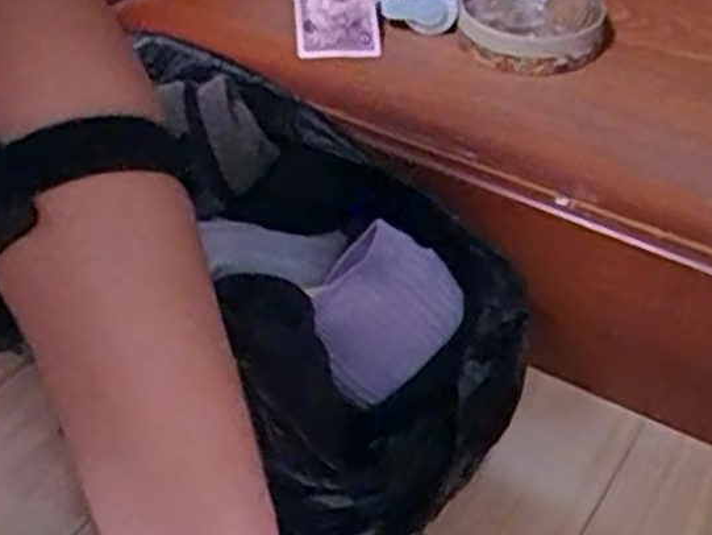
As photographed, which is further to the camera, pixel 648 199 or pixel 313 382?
pixel 648 199

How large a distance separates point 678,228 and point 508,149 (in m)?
0.12

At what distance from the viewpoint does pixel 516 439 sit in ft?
2.21

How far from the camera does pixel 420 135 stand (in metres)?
0.59

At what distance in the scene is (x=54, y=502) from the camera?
22.22 inches

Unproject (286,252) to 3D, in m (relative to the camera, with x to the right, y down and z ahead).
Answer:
(-0.039, -0.008, 0.538)

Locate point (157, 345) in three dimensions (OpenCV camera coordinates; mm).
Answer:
(-62, 25, 301)

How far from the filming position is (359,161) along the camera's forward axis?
55.7 centimetres

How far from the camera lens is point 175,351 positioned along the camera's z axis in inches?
11.87

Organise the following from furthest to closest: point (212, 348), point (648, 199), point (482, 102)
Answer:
point (482, 102) > point (648, 199) > point (212, 348)

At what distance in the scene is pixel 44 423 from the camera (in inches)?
22.41

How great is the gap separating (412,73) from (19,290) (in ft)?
1.26

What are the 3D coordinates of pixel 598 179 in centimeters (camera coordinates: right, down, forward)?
(14.6, -5.3, 56.2)

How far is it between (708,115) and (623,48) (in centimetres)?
9.0

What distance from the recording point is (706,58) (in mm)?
664

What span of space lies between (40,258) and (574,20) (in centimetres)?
44.2

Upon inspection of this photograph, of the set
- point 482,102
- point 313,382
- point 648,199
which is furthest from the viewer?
point 482,102

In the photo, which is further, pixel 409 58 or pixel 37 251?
pixel 409 58

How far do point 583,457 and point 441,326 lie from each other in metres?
0.22

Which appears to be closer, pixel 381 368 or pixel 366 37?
pixel 381 368

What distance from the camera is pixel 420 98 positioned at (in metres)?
0.63

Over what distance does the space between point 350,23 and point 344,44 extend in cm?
1.8

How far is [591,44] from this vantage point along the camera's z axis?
63.7 cm
